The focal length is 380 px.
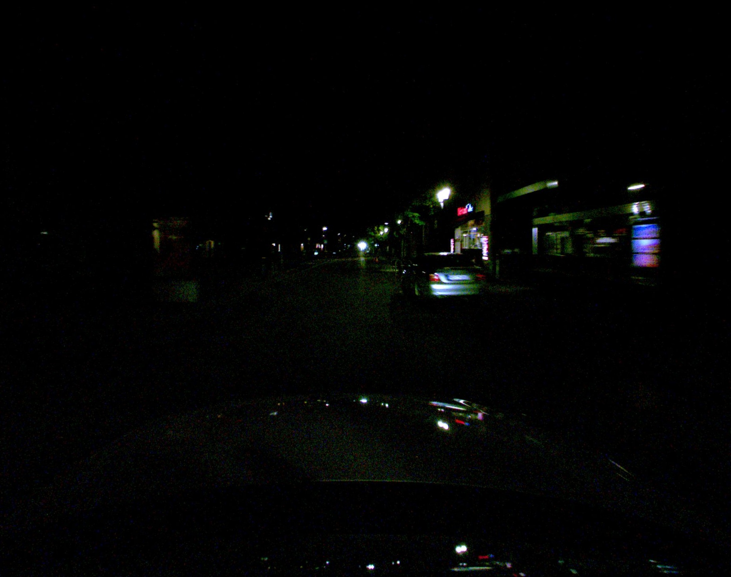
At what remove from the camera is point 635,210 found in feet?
33.7

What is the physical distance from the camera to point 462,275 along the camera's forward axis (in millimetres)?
10099

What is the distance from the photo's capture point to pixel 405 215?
23.0m

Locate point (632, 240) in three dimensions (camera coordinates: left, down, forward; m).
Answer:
(-6.79, -1.23, 10.25)

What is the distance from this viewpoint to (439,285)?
1009cm

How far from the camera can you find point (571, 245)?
523 inches

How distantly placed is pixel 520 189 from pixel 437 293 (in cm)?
863

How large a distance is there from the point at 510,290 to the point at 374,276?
344 inches

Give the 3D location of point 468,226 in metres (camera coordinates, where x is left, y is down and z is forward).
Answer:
(-6.46, -3.89, 24.32)

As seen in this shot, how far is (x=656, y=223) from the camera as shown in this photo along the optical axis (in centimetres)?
940

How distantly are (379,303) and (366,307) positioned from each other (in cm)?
70

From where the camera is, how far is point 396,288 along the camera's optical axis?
15032 mm

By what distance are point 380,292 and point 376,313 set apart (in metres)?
4.47

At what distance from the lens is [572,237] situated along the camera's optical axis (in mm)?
13252

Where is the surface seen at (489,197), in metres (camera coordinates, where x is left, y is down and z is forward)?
(-6.43, -4.69, 20.08)

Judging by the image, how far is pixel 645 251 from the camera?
396 inches
